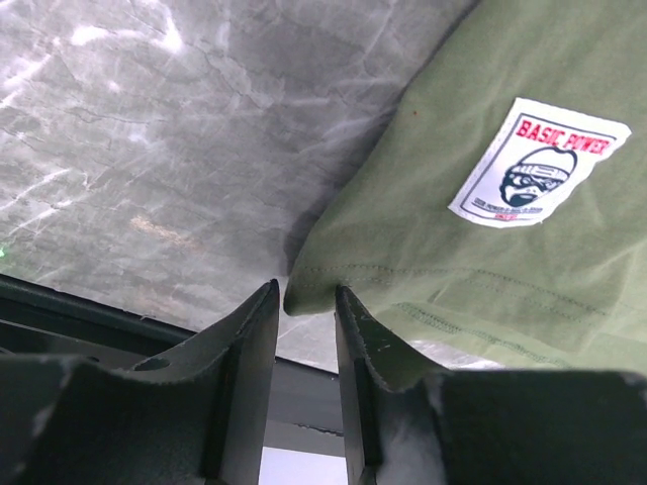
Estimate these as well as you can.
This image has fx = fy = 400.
(1) What's the depth to point column 582, row 421? (Unit: millimetres)
Solution: 30 millimeters
(2) Report the point-to-point distance between point column 215, row 451 and point column 582, row 421. (Unit: millimetres)
Solution: 56 millimeters
(3) Are the camera and point column 20, row 324 less than 300 millimeters apart? Write 1 for yes and 0 for no.
Solution: 1
(4) Estimate the true distance between point column 54, row 105 and point column 604, row 216. (Unit: millimetres)
Solution: 174 millimeters
(5) Tell me the distance from the camera to point column 203, row 254. (Unit: millimetres)
Solution: 148 millimeters
